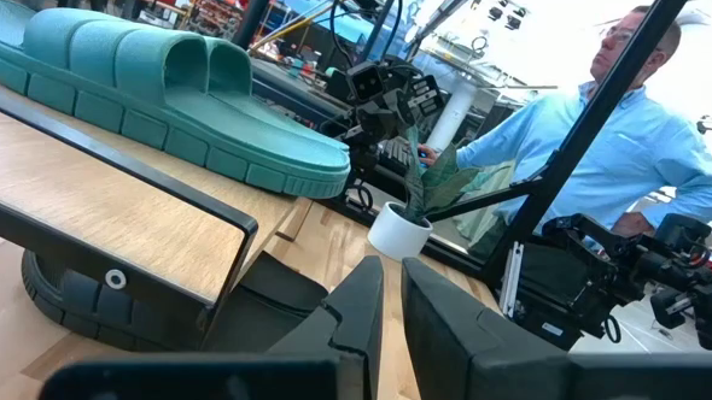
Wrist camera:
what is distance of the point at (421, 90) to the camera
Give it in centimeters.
about 58.6 centimetres
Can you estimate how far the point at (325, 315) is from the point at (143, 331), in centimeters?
about 27.3 centimetres
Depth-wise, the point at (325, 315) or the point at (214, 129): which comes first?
the point at (325, 315)
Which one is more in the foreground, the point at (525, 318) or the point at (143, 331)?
the point at (143, 331)
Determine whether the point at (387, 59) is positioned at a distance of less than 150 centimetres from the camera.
yep
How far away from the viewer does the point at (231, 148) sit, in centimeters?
about 25.4 centimetres
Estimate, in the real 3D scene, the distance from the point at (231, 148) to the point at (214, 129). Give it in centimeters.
about 1.6 centimetres
